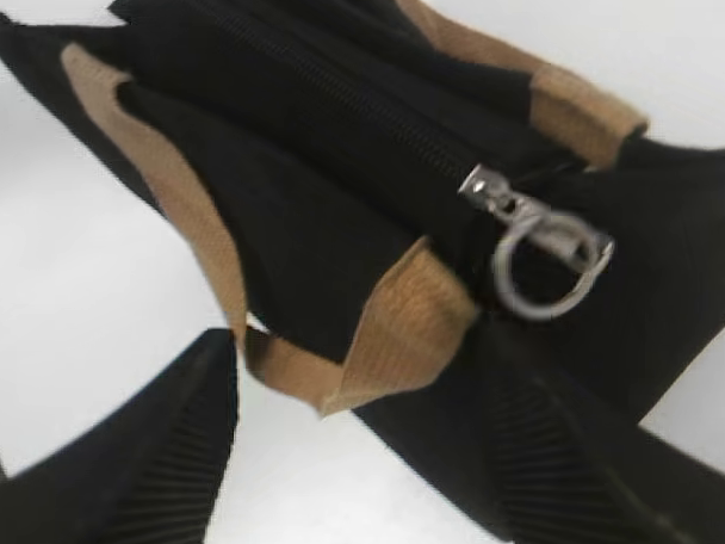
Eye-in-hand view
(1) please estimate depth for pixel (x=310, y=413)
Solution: 0.326 m
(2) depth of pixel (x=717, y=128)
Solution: 0.298 m
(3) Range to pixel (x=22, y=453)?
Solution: 0.373 m
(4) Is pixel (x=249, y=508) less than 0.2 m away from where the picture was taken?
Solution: No
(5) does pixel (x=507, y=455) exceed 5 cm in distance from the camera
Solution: Yes
